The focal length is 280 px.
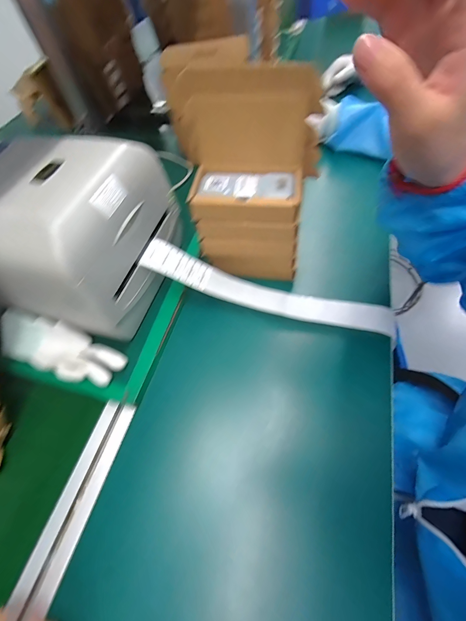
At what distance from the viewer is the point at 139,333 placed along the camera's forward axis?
389mm

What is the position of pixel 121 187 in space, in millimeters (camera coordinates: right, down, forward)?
(-122, -134, 304)

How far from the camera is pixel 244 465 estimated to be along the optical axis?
494mm

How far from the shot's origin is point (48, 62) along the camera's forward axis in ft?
1.995

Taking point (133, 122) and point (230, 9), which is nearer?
point (230, 9)

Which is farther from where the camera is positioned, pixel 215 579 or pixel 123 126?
pixel 123 126

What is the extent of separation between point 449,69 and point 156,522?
1.676 ft

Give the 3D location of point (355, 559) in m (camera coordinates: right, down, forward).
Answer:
(0.183, 0.374, 0.418)

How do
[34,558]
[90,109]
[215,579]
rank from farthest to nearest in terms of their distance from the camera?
1. [90,109]
2. [215,579]
3. [34,558]

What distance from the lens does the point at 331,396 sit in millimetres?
532

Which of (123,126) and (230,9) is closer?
(230,9)

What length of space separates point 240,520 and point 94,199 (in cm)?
48.9

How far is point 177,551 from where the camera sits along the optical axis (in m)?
0.361

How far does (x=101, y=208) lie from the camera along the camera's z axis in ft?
0.946

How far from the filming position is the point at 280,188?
13.52 inches

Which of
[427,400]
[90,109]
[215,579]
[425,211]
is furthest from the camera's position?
[90,109]

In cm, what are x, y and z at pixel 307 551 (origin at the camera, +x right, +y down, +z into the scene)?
(11.5, 37.1, 43.0)

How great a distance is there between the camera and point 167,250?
37.7 cm

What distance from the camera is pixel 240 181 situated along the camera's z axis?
1.208 ft

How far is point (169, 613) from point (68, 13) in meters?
0.986

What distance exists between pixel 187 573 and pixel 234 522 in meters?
0.100

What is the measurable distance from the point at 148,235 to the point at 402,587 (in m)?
0.526

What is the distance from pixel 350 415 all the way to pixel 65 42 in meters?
0.945
